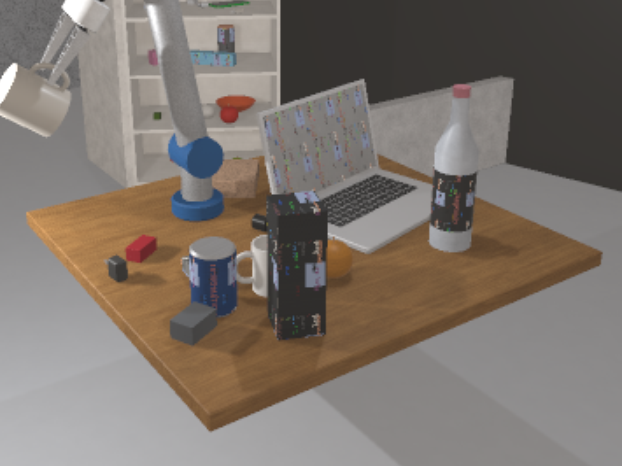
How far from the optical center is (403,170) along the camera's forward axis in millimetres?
1848

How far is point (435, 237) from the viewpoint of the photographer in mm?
1495

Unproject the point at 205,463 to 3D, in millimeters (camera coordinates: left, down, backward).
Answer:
(257, 553, -1982)

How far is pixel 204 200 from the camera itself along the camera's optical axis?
1.594m

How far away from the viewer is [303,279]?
1185 millimetres

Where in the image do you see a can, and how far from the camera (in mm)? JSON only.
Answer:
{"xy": [214, 274], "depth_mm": 1233}

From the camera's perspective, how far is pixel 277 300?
46.84 inches

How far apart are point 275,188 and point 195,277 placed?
0.391m

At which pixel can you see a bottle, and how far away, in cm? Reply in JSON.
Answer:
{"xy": [454, 179], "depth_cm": 142.8}

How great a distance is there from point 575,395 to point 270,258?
4.467 ft

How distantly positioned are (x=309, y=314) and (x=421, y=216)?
46.9 cm

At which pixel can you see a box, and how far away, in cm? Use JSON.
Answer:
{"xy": [296, 263], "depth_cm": 117.1}

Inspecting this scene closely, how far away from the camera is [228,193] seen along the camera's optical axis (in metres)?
1.690

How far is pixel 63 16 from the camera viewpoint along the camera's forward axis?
1.384 m

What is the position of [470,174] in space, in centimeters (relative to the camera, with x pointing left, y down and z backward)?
(-27.9, -10.5, -142.9)

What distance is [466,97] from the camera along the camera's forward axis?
1.386m

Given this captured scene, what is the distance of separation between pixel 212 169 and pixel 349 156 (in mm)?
336

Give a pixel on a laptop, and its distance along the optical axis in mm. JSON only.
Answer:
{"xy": [340, 167], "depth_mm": 1728}

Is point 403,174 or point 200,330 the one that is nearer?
point 200,330
